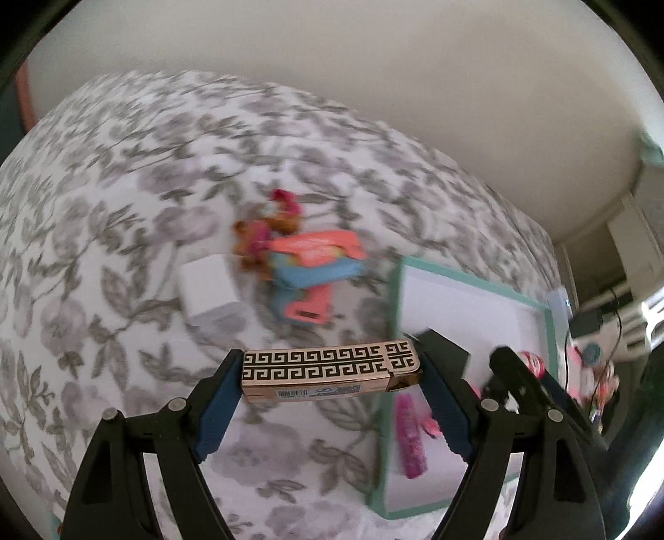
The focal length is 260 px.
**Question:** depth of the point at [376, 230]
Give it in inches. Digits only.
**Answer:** 10.4

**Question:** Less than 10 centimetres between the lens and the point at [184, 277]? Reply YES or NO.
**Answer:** NO.

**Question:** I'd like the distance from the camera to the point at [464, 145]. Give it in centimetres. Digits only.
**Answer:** 39.3

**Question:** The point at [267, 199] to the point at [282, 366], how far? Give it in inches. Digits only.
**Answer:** 7.5

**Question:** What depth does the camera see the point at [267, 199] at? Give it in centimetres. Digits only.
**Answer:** 24.2

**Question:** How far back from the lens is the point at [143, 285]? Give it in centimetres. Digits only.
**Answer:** 17.4

